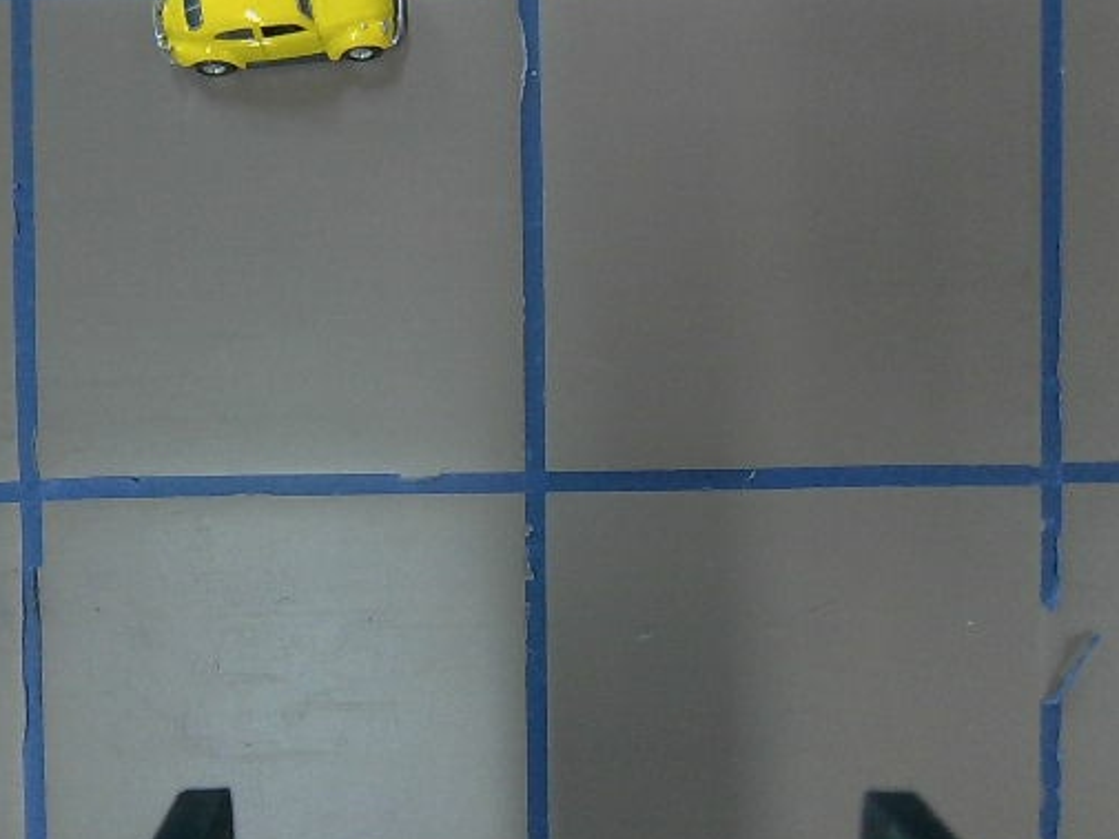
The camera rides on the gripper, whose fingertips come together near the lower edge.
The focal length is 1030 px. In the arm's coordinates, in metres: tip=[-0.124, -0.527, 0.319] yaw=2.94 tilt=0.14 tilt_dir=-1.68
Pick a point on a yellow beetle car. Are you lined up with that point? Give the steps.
Yellow beetle car: pixel (240, 9)
Spot straight below the gripper: (502, 585)
Error right in the image ≈ -0.110 m
Error up in the image ≈ 0.258 m
Image right, in the arm's axes = (cos(yaw), sin(yaw)) = (cos(2.94), sin(2.94)) = (-0.980, 0.200)
Image up, in the arm's axes = (-sin(yaw), cos(yaw)) = (-0.200, -0.980)
Move = error right × image right + error up × image up = -0.110 × (-0.980, 0.200) + 0.258 × (-0.200, -0.980) = (0.056, -0.275) m
New position = tip + move = (-0.124, -0.527) + (0.056, -0.275) = (-0.068, -0.802) m
Distance to move = √(0.056² + (-0.275)²) = 0.281 m
Lined up (within 0.02 m)? 0.281 ≥ 0.02, so no
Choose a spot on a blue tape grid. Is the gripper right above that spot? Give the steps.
Blue tape grid: pixel (27, 492)
Spot straight below the gripper: (502, 585)
Error right in the image ≈ -0.226 m
Error up in the image ≈ 0.049 m
Image right, in the arm's axes = (cos(yaw), sin(yaw)) = (cos(2.94), sin(2.94)) = (-0.980, 0.200)
Image up, in the arm's axes = (-sin(yaw), cos(yaw)) = (-0.200, -0.980)
Move = error right × image right + error up × image up = -0.226 × (-0.980, 0.200) + 0.049 × (-0.200, -0.980) = (0.212, -0.093) m
New position = tip + move = (-0.124, -0.527) + (0.212, -0.093) = (0.088, -0.620) m
Distance to move = √(0.212² + (-0.093)²) = 0.232 m
Lined up (within 0.02 m)? 0.232 ≥ 0.02, so no
